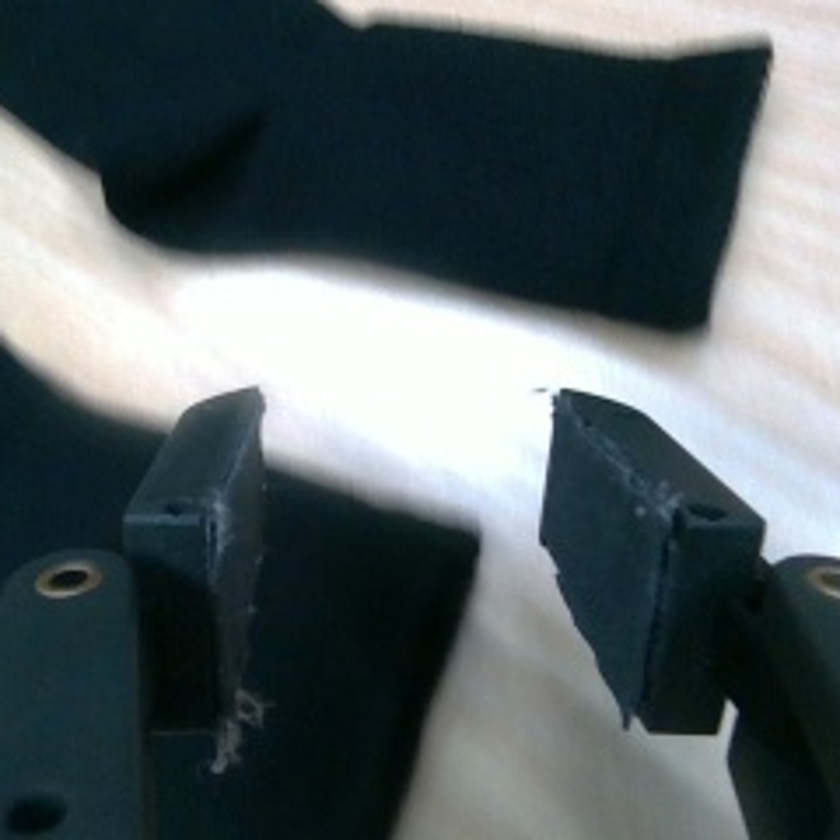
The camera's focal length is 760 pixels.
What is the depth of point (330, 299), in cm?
16.6
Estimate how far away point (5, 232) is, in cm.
19.3
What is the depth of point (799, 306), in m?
0.146
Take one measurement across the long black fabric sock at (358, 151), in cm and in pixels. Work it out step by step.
True size ≈ 18.1 cm
Edges: (22, 118), (736, 189)
Size in the image = √((736 − 22)² + (189 − 118)²) = 718 px
